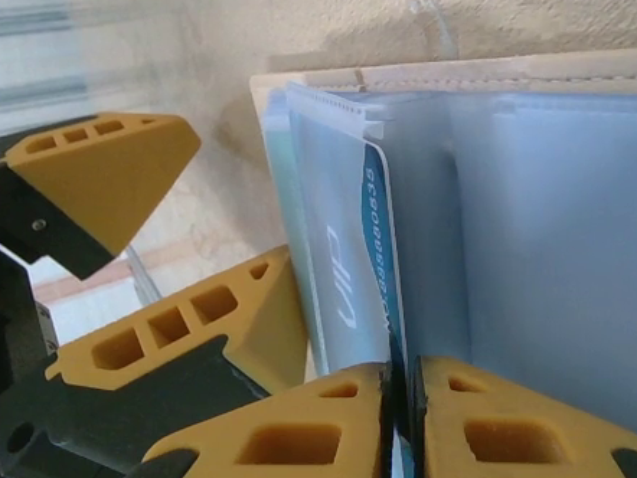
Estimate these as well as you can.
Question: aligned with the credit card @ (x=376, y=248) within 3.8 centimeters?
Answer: Yes.

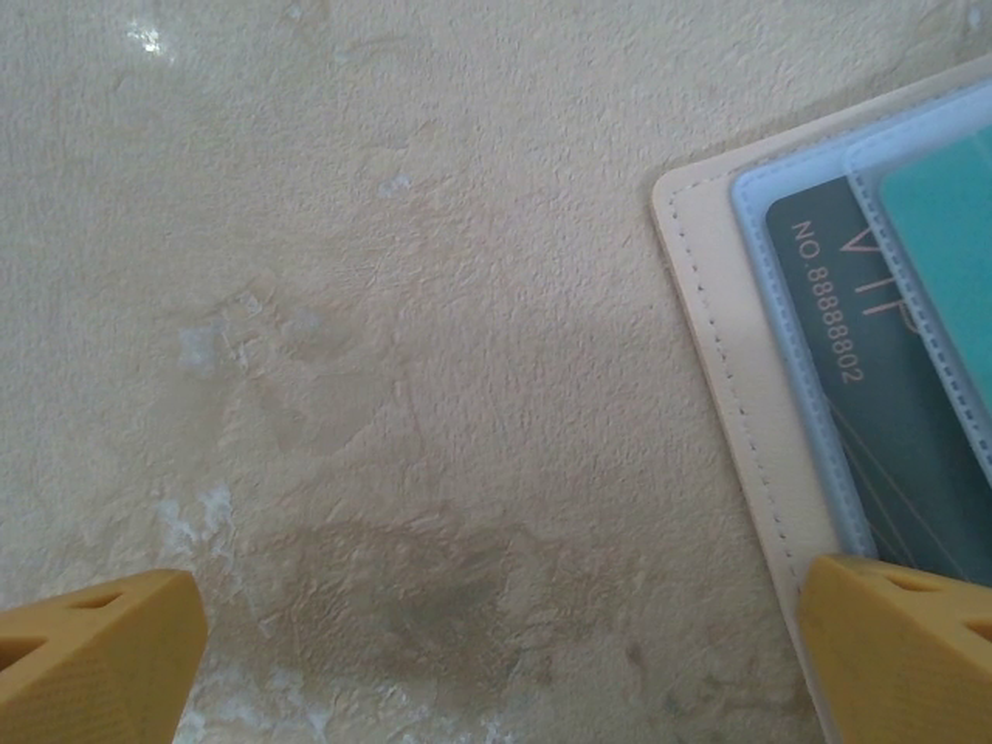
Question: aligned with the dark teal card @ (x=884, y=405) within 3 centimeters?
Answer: No.

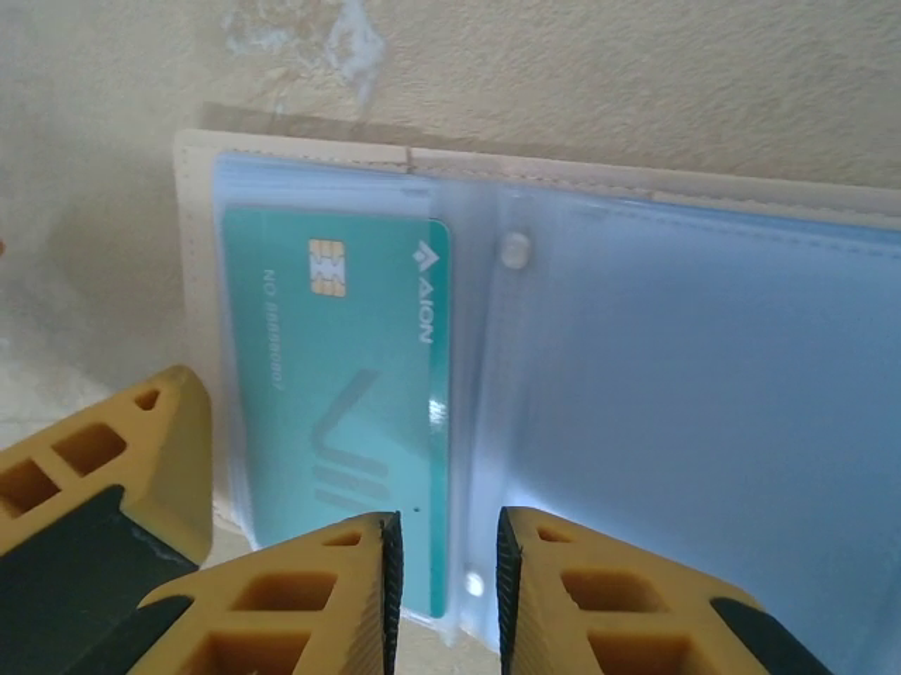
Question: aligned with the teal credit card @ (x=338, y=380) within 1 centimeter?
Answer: No.

